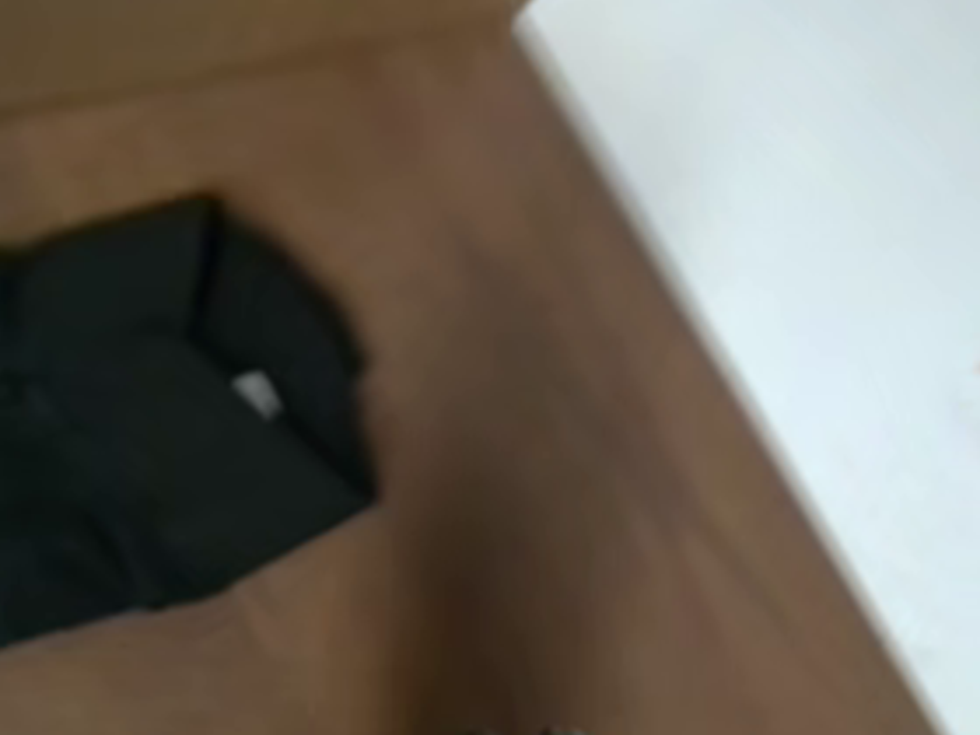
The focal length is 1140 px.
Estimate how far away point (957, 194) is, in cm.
59.2
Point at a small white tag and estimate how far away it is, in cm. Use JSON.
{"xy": [250, 383], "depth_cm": 50.7}
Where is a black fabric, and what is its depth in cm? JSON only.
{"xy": [96, 484], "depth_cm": 46.4}
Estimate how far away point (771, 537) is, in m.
0.713
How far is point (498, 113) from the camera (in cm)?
74.4
